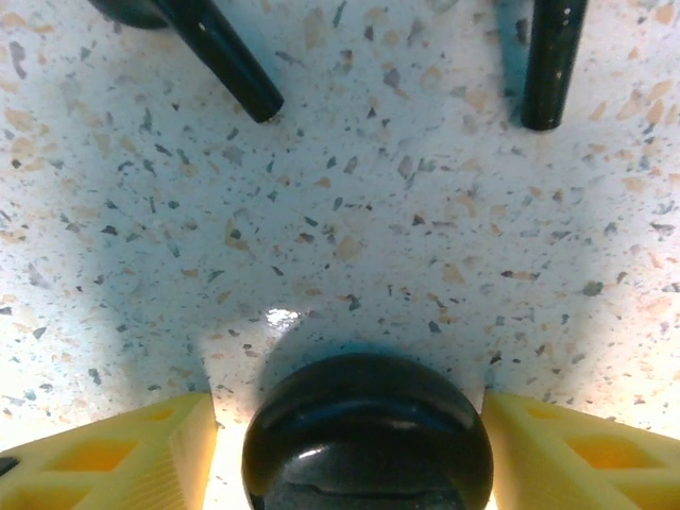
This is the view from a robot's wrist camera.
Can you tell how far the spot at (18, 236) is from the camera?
About 7.6 cm from the camera.
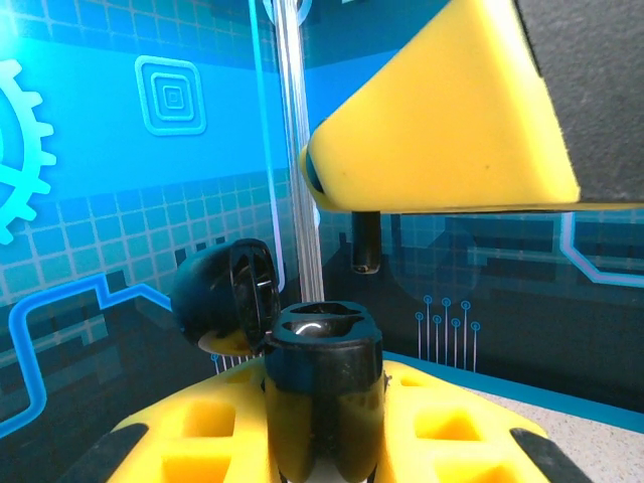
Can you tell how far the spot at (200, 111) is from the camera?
About 65.6 cm from the camera.
